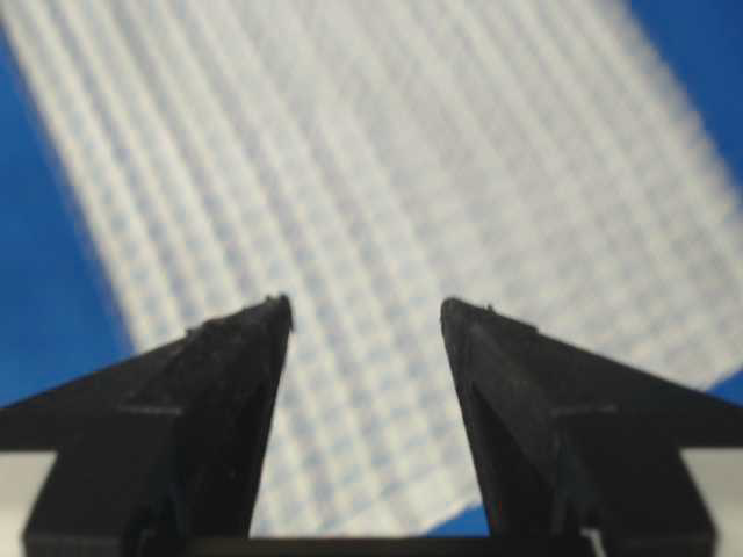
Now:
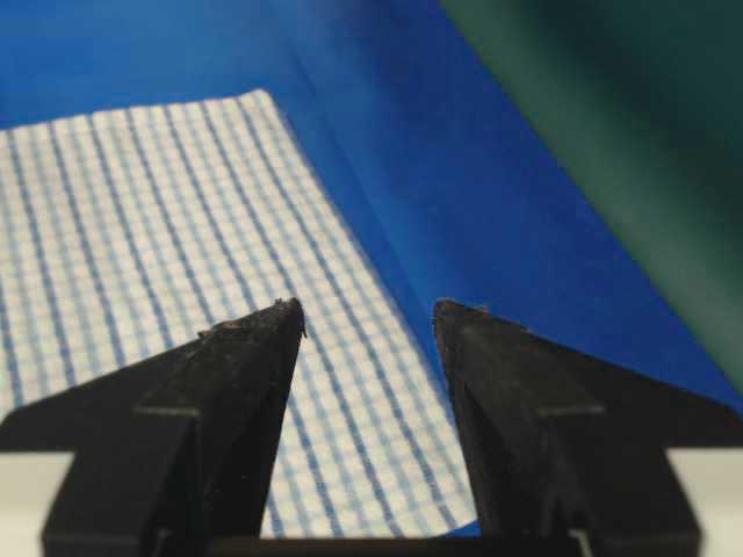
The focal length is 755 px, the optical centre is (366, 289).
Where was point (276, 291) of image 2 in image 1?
[509, 102]
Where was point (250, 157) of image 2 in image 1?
out of view
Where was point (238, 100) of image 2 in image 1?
out of view
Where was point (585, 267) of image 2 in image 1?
out of view
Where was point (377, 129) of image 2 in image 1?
out of view
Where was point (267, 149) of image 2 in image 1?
out of view
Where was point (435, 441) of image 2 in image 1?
[725, 278]
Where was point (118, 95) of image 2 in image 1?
out of view
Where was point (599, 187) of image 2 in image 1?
out of view
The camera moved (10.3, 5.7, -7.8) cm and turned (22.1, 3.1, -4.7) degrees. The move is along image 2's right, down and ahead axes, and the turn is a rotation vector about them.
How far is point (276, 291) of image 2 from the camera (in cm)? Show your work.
Match in image 1: (509, 102)
Lens distortion: small
With the camera's turn undone = (509, 102) rotated by (-22.1, -3.1, 4.7) degrees = (467, 408)
Shift in x = 467 - 276 = 191 px
Pixels from centre = 467 - 366 = 101 px
Depth = (focal length × move right - pixels from centre × move ahead) / shift = (755 × 10.3 - 101 × (-7.8)) / 191 = (7776.5 - (-787.8)) / 191 = 8564.3 / 191 = 44.8 cm
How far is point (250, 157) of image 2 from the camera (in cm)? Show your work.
Match in image 1: out of view, so can't triangulate
Depth by eye ≈ 52.6 cm
